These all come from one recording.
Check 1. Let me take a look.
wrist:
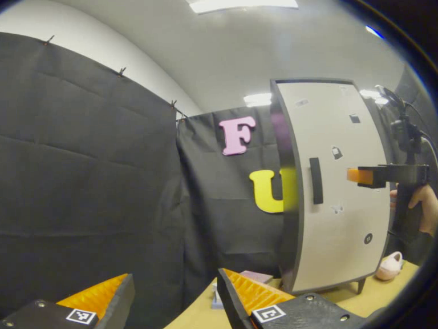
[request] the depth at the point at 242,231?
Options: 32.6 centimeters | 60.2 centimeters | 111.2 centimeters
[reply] 111.2 centimeters
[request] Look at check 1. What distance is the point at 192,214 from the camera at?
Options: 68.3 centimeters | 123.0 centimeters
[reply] 123.0 centimeters
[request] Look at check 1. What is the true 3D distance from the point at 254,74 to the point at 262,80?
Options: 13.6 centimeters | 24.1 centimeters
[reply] 24.1 centimeters
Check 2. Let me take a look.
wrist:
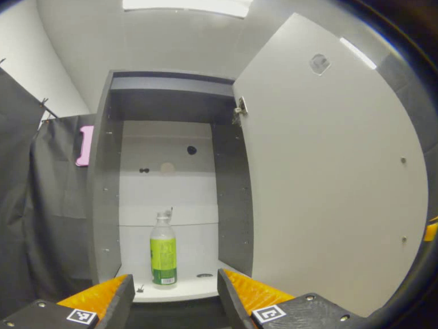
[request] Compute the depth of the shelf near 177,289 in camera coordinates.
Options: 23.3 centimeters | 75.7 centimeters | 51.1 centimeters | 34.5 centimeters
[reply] 34.5 centimeters
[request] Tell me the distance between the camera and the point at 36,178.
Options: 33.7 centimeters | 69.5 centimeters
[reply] 69.5 centimeters
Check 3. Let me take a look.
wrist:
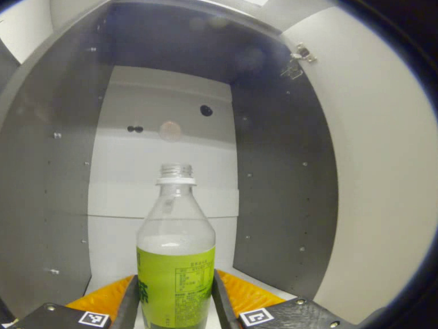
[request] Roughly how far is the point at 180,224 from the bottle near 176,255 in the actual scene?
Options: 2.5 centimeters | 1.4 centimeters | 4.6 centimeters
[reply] 2.5 centimeters
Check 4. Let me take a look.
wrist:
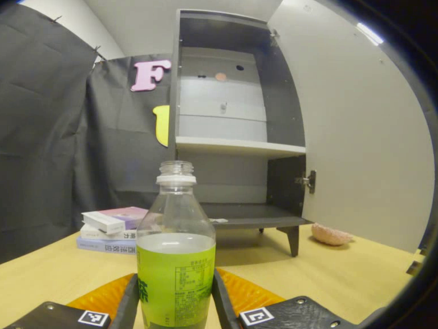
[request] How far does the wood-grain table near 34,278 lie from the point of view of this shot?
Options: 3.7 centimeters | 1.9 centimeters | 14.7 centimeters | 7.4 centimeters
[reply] 14.7 centimeters
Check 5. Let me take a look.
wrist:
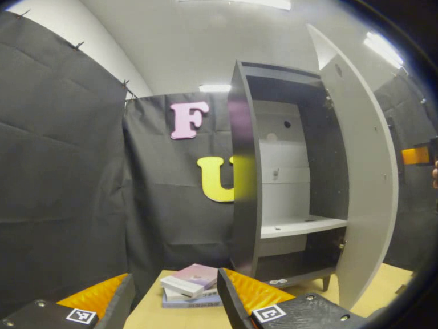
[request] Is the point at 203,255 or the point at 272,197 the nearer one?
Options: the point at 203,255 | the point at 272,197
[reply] the point at 272,197
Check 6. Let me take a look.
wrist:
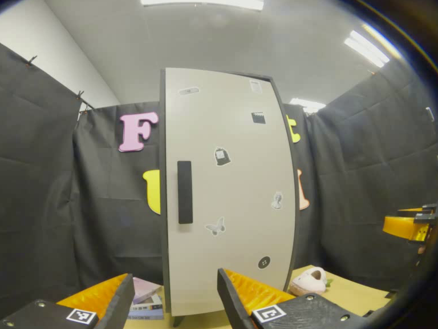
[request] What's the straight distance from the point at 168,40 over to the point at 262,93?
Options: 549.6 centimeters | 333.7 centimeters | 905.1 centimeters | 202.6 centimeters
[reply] 202.6 centimeters
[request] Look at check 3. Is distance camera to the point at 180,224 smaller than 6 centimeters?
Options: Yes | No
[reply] No
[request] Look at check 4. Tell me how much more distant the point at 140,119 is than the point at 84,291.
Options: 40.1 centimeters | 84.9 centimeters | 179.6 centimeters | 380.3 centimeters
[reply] 84.9 centimeters
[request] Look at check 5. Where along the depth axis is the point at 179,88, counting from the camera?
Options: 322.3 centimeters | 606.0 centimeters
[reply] 322.3 centimeters
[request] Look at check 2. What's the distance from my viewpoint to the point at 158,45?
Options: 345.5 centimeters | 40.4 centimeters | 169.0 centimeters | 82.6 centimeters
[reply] 169.0 centimeters
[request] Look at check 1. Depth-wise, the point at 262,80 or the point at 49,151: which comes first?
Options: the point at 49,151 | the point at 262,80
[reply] the point at 49,151
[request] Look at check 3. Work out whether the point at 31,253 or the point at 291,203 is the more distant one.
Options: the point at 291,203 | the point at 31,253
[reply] the point at 291,203
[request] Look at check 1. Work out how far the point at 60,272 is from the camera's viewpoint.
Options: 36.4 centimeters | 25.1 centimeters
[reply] 36.4 centimeters
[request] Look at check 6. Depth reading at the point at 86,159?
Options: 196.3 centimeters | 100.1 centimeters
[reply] 100.1 centimeters
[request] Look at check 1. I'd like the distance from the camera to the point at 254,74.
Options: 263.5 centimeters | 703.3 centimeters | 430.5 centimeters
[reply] 263.5 centimeters
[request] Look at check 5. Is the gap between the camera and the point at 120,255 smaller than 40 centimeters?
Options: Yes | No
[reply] No
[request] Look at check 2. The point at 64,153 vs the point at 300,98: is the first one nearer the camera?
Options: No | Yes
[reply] No
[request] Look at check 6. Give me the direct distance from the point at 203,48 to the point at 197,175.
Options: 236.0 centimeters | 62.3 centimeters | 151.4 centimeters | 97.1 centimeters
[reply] 236.0 centimeters
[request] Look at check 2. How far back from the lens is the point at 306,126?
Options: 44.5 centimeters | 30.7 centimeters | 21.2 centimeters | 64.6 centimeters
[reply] 30.7 centimeters
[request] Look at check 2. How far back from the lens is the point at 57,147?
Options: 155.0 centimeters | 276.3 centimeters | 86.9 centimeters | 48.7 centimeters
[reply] 86.9 centimeters
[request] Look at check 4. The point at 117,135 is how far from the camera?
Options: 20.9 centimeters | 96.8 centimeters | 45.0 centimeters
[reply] 96.8 centimeters
